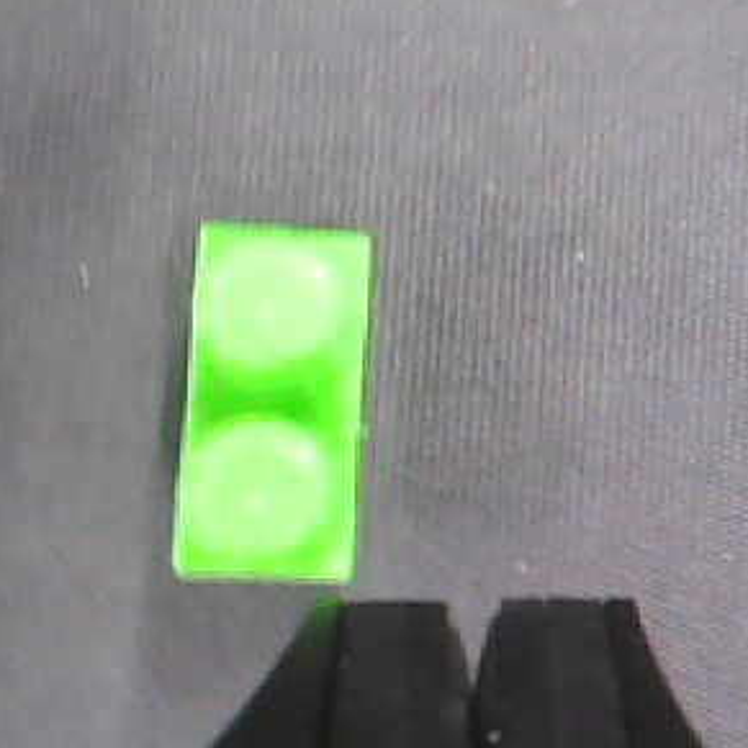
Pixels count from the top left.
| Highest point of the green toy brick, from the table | 4.0 cm. |
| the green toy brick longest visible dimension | 6.1 cm. |
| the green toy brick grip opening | 3.0 cm. |
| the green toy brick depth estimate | 21.9 cm. |
